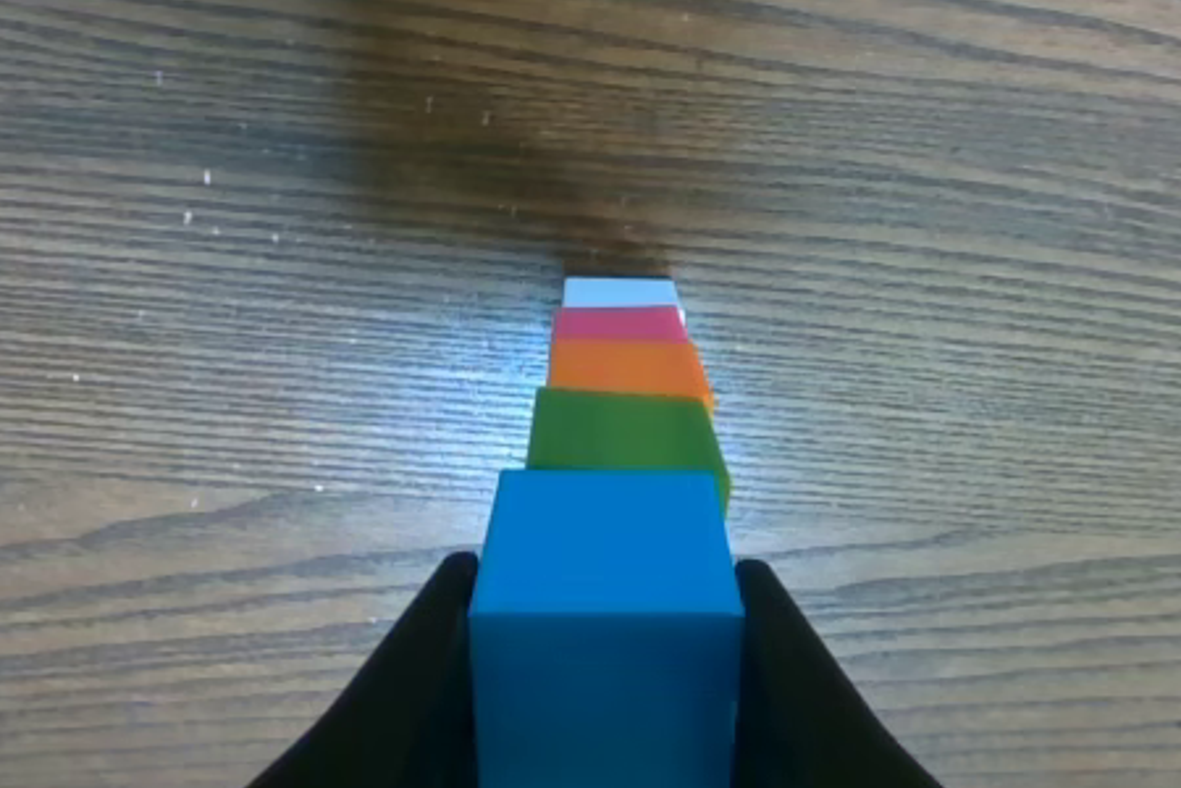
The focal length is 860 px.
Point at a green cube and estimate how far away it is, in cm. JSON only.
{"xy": [599, 429], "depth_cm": 12.2}
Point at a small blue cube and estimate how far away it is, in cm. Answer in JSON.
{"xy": [607, 608], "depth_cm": 8.3}
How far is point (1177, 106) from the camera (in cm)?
19.5
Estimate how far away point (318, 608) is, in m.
0.230
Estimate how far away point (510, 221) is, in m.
0.200
